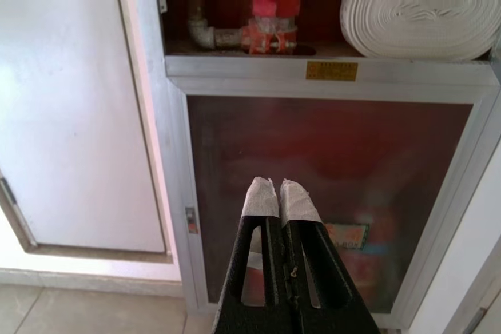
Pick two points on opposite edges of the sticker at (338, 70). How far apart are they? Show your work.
Actual size: about 9.2 cm
Endpoints: (306, 69), (356, 71)
Size in the image = sqrt((356 - 306)^2 + (71 - 69)^2) = 50 px
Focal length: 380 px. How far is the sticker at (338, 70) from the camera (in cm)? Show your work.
Distance from the camera = focal length * actual size / size in the image = 380 * 9.2 / 50 = 69.9 cm
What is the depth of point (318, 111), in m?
0.747
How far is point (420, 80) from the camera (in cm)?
68.9
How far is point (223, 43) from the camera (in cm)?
75.4
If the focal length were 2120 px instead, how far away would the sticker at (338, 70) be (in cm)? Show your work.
Distance from the camera = focal length * actual size / size in the image = 2120 * 9.2 / 50 = 390.1 cm
